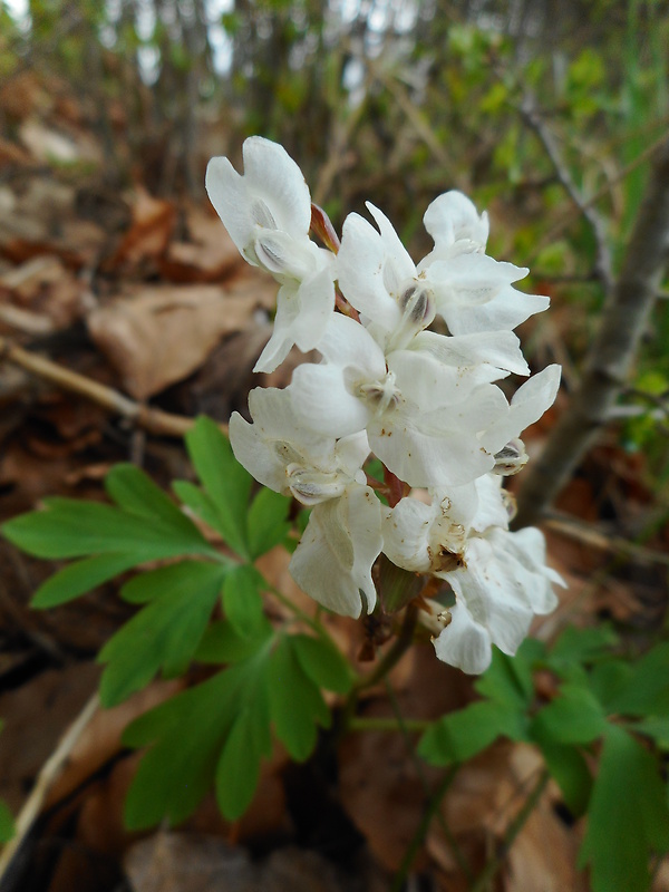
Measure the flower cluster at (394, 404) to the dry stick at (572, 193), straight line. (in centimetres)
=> approximately 9.4 centimetres
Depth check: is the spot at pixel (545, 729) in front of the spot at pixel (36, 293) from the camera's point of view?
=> yes
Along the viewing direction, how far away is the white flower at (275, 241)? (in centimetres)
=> approximately 7.3 centimetres
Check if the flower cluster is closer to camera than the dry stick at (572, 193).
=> yes
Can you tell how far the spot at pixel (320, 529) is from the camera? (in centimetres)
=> approximately 7.3 centimetres
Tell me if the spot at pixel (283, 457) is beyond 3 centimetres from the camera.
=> yes
